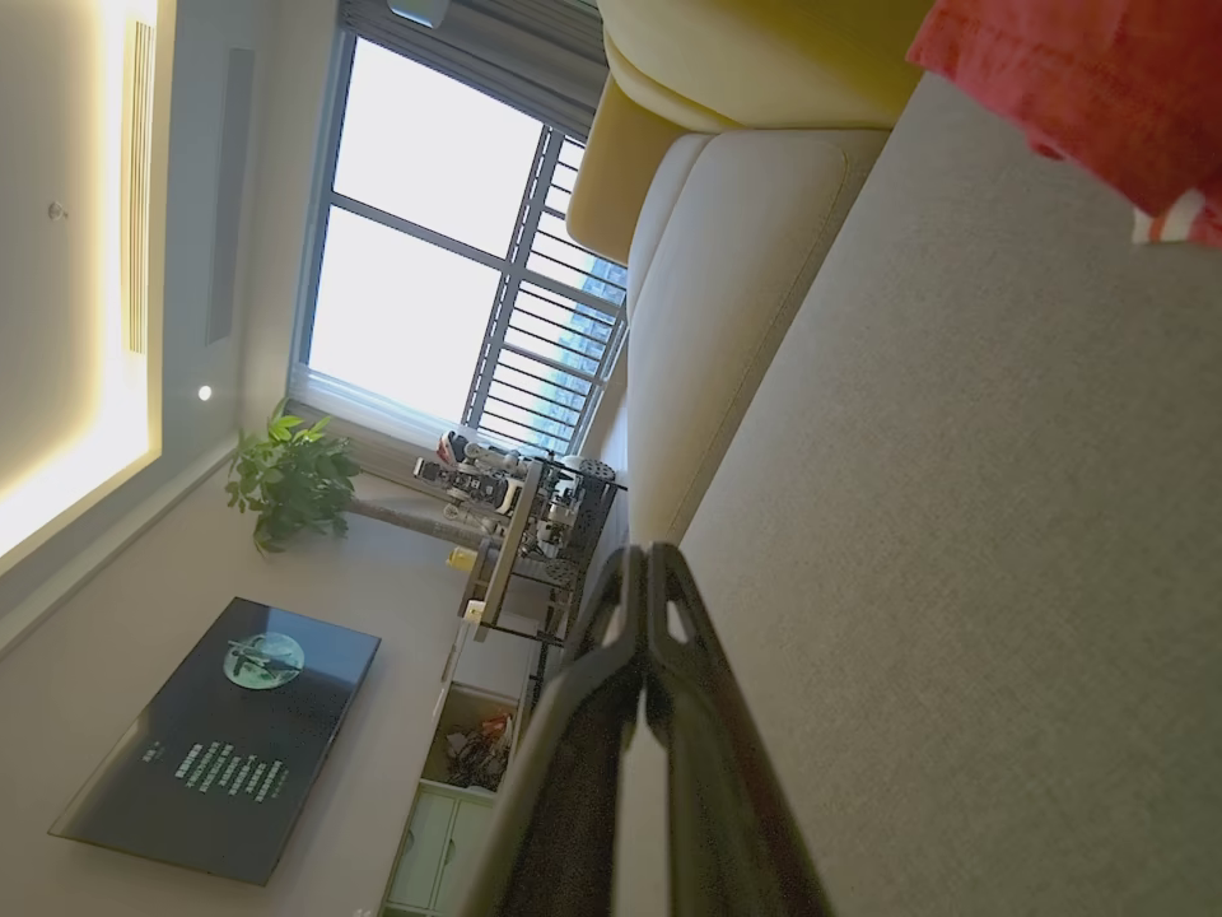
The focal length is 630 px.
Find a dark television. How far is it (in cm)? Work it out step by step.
Location: (215, 739)
Endpoints: (159, 861), (280, 609)
Size in pixels = sqrt((280 - 159)^2 + (861 - 609)^2) = 280 px
Actual size: about 113.7 cm
Distance = focal length * actual size / size in pixels = 630 * 113.7 / 280 = 255.8 cm
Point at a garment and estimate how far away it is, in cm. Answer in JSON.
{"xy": [1146, 103], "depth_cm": 15.0}
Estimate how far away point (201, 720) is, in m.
2.542
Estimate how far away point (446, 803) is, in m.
2.355
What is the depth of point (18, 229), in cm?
221.6
